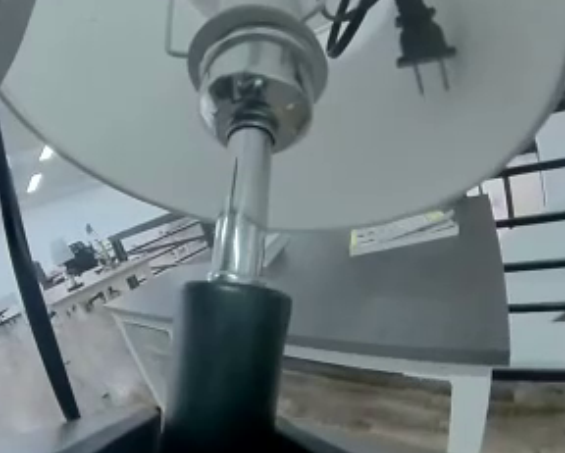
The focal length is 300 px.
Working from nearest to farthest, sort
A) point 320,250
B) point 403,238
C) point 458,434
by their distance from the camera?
point 458,434, point 403,238, point 320,250

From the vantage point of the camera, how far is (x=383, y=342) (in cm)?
38.9

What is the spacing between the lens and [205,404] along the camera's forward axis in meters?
0.073

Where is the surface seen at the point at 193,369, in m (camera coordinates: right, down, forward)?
(-0.024, 0.041, 0.075)

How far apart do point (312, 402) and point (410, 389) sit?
1.521 ft

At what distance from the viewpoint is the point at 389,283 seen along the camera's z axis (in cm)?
55.5

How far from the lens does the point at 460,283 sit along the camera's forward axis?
47.3 centimetres

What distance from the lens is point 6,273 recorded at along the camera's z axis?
13.296 feet

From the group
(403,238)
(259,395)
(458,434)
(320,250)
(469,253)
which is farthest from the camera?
(320,250)

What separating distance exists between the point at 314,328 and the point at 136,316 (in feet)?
1.978

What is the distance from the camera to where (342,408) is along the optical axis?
1.223 meters

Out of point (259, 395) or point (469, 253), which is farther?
point (469, 253)

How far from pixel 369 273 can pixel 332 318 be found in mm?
174

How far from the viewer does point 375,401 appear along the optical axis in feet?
3.973

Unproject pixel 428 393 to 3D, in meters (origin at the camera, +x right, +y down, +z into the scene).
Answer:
(0.667, 0.702, 1.152)

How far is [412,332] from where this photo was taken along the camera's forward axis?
0.390 m

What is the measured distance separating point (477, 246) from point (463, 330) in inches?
11.57

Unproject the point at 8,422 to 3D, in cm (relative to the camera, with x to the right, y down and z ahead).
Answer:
(-213.3, 156.2, 141.6)

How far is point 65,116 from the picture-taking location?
12.3 centimetres

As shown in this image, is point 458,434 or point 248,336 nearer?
point 248,336

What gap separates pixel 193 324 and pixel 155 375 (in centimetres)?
117.6

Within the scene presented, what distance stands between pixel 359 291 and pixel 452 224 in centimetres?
31.9

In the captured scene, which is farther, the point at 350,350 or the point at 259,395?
the point at 350,350
